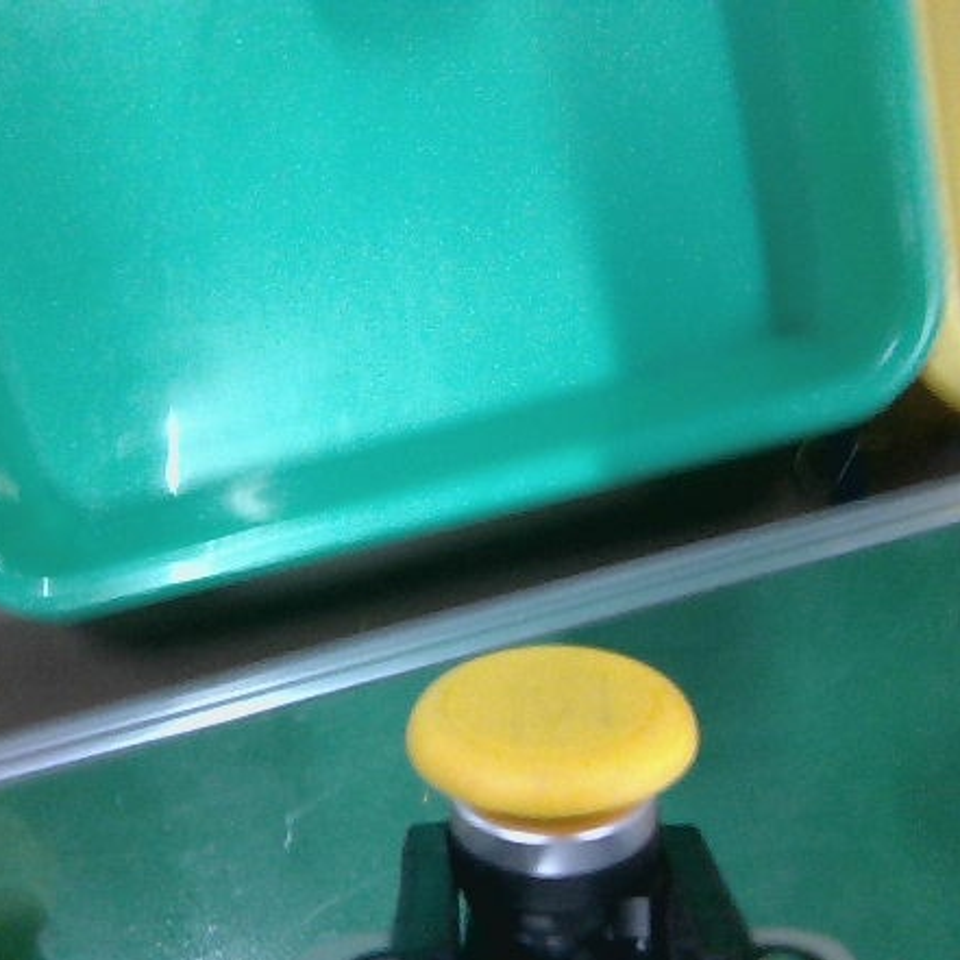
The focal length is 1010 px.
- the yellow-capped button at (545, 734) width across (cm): 4.1
